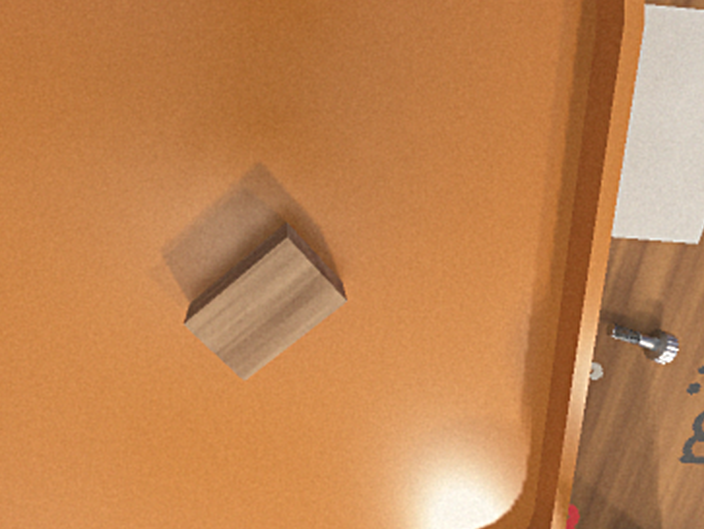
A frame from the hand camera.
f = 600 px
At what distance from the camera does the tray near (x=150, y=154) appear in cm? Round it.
about 15 cm
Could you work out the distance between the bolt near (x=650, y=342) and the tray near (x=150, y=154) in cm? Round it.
about 15 cm
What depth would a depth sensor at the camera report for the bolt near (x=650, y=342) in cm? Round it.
about 19 cm
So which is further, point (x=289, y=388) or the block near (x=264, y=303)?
point (x=289, y=388)
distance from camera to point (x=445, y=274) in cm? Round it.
about 18 cm
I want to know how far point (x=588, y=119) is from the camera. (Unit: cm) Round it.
about 16 cm
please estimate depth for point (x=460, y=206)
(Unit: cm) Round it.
about 17 cm
